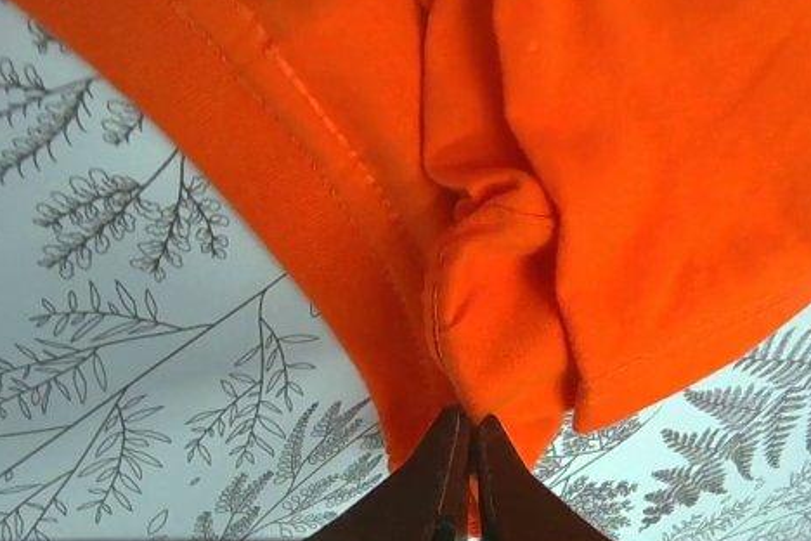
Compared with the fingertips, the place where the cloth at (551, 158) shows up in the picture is higher.
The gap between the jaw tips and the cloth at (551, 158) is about 59 millimeters.
